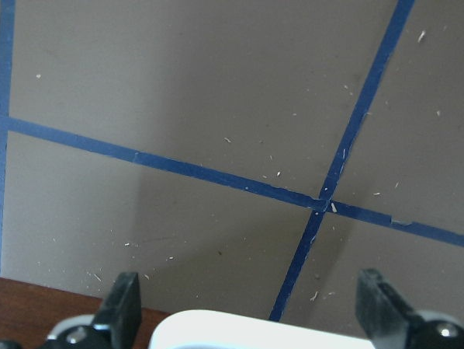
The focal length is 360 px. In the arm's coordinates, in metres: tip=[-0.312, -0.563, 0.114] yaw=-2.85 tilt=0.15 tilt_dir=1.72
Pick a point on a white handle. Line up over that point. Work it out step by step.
White handle: pixel (262, 343)
Where the gripper would land: (243, 183)
Error right in the image ≈ 0.006 m
Error up in the image ≈ -0.028 m
Image right, in the arm's axes = (cos(yaw), sin(yaw)) = (cos(-2.85), sin(-2.85)) = (-0.958, -0.287)
Image up, in the arm's axes = (-sin(yaw), cos(yaw)) = (0.287, -0.958)
Move = error right × image right + error up × image up = 0.006 × (-0.958, -0.287) + (-0.028) × (0.287, -0.958) = (-0.014, 0.025) m
Target = tip + move = (-0.312, -0.563) + (-0.014, 0.025) = (-0.326, -0.538) m
Length of the move = √((-0.014)² + 0.025²) = 0.029 m
Lined up already (within 0.02 m)? 0.029 ≥ 0.02, so no
